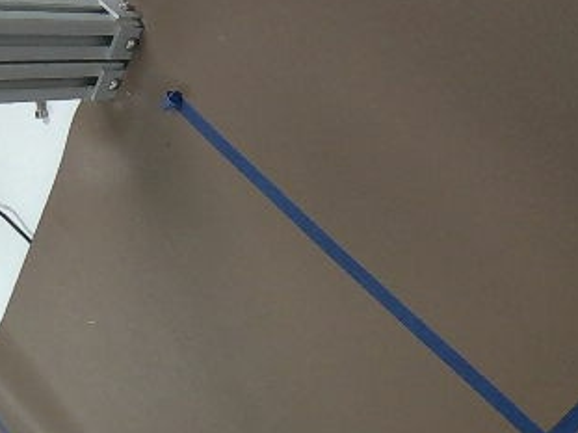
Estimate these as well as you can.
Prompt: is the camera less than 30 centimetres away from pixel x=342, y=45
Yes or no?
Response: No

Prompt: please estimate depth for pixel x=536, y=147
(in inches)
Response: About 17.8 inches

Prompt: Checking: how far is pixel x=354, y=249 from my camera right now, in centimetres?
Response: About 52.7 centimetres

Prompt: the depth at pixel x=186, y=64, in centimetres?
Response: About 58.4 centimetres

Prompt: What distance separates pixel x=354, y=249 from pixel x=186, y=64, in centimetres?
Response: About 17.3 centimetres

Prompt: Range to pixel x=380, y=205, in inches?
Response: About 20.2 inches

